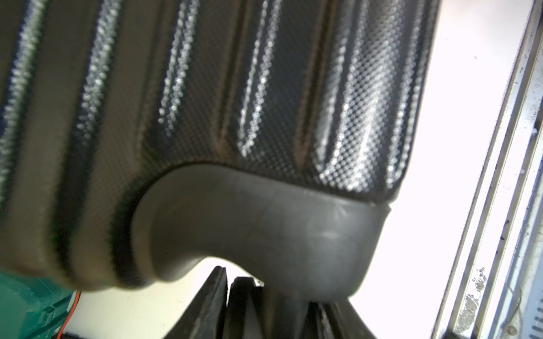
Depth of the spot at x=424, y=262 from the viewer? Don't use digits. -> Twenty-five centimetres.
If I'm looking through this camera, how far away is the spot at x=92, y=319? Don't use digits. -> Twenty-seven centimetres.
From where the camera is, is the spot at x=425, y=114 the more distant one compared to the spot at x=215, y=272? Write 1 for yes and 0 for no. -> 1
